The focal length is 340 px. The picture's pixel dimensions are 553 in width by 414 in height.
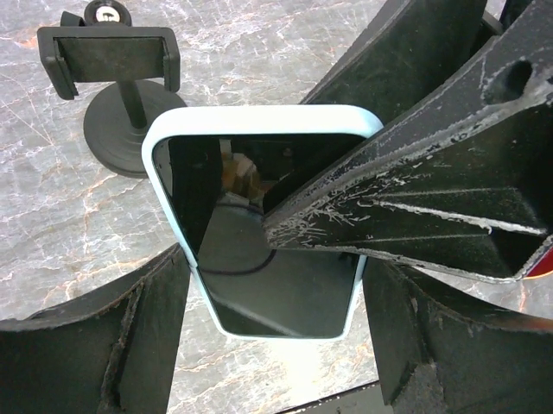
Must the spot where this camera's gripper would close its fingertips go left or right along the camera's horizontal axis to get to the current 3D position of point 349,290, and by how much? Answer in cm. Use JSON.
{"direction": "right", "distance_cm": 3.1}

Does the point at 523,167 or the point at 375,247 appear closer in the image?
the point at 523,167

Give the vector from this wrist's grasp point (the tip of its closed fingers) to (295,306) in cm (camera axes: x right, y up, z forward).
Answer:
(0.8, -2.7, 0.6)

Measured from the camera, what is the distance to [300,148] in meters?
0.10

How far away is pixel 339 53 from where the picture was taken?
0.46m

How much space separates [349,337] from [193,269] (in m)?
0.29

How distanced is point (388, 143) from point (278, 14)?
0.44 metres

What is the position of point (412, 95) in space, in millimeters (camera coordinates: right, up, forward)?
(47, 41, 121)

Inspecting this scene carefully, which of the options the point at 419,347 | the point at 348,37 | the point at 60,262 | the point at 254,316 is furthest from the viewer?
the point at 348,37

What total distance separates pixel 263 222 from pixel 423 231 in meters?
0.05

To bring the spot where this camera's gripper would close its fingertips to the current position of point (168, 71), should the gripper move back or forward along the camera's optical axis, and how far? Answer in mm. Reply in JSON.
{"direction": "forward", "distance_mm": 60}

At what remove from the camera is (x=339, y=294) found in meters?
0.15

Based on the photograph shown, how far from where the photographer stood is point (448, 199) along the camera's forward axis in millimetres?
86

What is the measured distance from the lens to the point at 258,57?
43.1 centimetres

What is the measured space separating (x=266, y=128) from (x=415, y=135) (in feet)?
0.12

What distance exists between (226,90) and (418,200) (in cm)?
36.6

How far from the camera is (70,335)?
2.42 inches

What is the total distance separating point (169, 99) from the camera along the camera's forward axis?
37.4cm

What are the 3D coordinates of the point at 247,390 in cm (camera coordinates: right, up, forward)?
(-3.5, -18.8, 34.7)

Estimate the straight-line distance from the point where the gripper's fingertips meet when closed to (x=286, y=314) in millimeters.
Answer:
33

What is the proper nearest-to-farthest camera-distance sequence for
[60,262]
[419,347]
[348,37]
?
[419,347], [60,262], [348,37]

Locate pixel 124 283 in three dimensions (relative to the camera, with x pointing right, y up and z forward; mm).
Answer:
(-45, -22, 98)

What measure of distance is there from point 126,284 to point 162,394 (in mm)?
41

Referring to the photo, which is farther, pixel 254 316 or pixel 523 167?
pixel 254 316

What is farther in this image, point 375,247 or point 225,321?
point 225,321

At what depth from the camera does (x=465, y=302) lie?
3.26 inches

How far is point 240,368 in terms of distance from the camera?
0.35 metres
